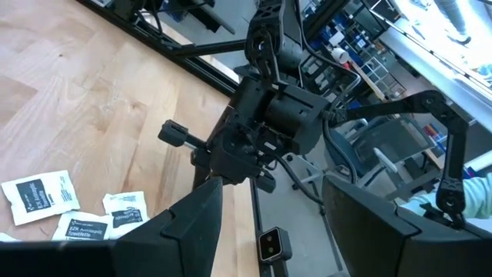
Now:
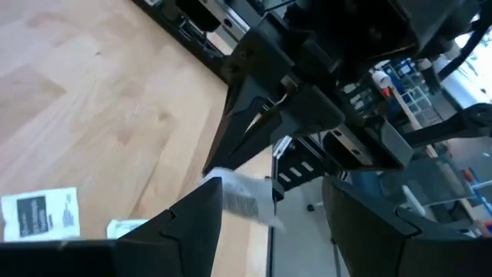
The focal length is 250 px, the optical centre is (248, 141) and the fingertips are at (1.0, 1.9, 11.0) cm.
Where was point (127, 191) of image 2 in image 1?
[115, 171]
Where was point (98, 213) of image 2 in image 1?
[92, 190]
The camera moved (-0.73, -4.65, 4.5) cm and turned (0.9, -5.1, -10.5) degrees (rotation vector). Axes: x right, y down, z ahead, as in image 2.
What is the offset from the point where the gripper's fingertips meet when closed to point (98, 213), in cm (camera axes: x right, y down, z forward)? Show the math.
In image 1: (92, 190)
Lens distortion: small
With the camera's turn undone = (92, 190) rotated by (-0.9, 5.1, 10.5) degrees = (115, 166)
Disparity in y = 166 - 213 = -47 px
Pixels from centre = 166 - 141 = 25 px
Depth = (focal length × move down - pixels from centre × move ahead) / disparity = (250 × (-4.65) - 25 × 4.5) / (-47) = (-1162.5 - 112.5) / (-47) = -1275 / (-47) = 27.1 cm
Right of the camera ≈ -16.5 cm
Down from the camera ≈ 7.9 cm
From the fingertips = (right, down, depth) - fingertips = (-16.5, 7.9, 27.1) - (1.0, 1.9, 11.0) = (-17.5, 6.0, 16.1) cm
If I closed now, would that point be between the fingertips? no
